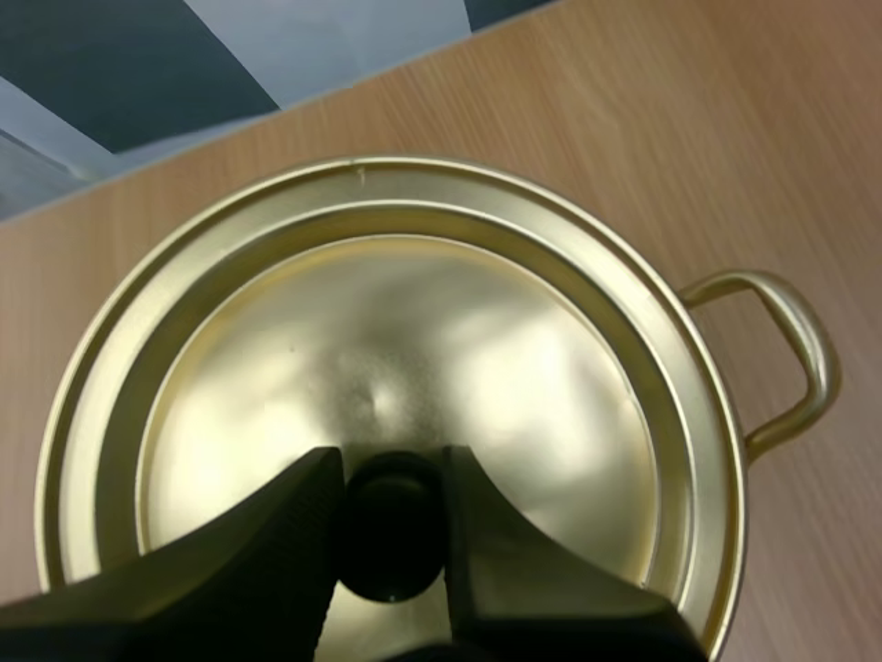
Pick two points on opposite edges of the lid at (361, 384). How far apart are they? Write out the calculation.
Actual span ≈ 17.0 cm
Opposite edges: (74, 355), (734, 422)
Apparent span = √((734 − 74)² + (422 − 355)²) = 663 px
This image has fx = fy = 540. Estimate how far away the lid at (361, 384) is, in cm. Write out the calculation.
Distance = focal length × actual span / apparent span = 540 × 17.0 / 663 = 13.8 cm
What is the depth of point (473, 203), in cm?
14.4
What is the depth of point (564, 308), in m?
0.15
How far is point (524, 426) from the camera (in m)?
0.15
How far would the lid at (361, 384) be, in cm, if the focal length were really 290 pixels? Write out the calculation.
Distance = focal length × actual span / apparent span = 290 × 17.0 / 663 = 7.4 cm
